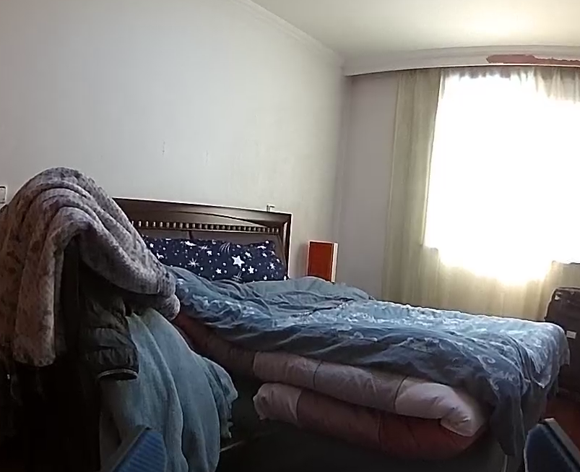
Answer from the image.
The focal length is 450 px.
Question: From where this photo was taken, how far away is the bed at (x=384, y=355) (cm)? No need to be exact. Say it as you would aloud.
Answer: ninety-two centimetres

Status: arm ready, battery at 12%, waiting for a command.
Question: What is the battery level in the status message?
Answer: The battery level is 12%.

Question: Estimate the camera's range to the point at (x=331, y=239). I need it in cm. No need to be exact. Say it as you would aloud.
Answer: three hundred ninety-seven centimetres

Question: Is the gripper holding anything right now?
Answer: No, the gripper doesn't appear to be holding anything.

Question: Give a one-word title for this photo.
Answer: Bedroom

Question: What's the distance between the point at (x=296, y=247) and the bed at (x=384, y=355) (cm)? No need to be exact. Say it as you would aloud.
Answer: two hundred sixty-nine centimetres

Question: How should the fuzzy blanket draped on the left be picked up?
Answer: Pinch a fold of it near the top and lift slowly so it doesn't drag the other fabrics with it.

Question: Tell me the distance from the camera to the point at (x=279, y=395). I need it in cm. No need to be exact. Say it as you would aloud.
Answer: one hundred two centimetres

